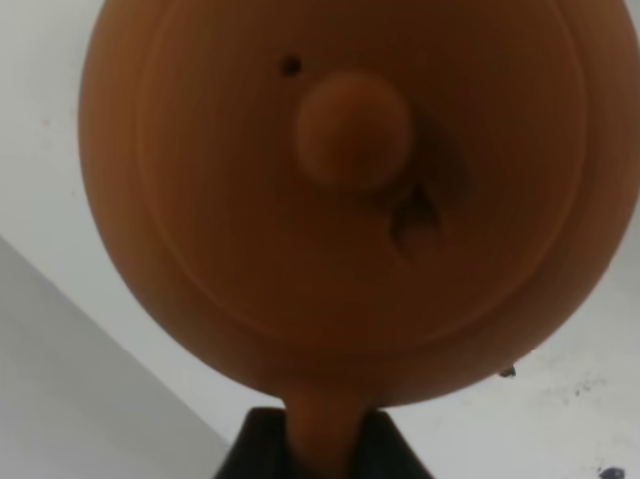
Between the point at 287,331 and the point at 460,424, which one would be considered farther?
the point at 460,424

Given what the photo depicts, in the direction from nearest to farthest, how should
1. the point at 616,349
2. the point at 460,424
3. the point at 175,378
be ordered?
the point at 616,349
the point at 460,424
the point at 175,378

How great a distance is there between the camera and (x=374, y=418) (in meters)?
0.112

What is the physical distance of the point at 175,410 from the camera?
42.5 cm

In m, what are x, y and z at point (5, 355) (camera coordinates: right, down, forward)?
(-0.167, 0.062, 0.391)

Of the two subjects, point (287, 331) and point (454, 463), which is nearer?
point (287, 331)

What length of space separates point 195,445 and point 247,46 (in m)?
0.363

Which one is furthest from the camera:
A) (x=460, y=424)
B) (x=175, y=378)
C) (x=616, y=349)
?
(x=175, y=378)

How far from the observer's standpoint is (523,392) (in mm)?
258

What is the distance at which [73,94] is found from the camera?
0.272 metres

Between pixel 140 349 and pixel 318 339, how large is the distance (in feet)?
0.978

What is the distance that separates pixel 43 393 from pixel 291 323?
328 mm

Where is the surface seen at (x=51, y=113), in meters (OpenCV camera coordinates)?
(-0.104, -0.049, 0.287)

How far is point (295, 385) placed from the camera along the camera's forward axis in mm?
108

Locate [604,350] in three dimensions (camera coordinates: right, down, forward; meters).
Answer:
(0.086, 0.034, 0.227)

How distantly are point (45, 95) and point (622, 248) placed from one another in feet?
0.687

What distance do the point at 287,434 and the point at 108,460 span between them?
1.087 feet

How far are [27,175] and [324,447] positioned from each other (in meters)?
0.265

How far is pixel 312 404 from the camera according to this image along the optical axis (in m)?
0.106

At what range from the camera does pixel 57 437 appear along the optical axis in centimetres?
39.3

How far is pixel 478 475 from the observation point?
1.009ft

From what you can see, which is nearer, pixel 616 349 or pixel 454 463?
pixel 616 349

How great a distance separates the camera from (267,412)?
0.385 feet
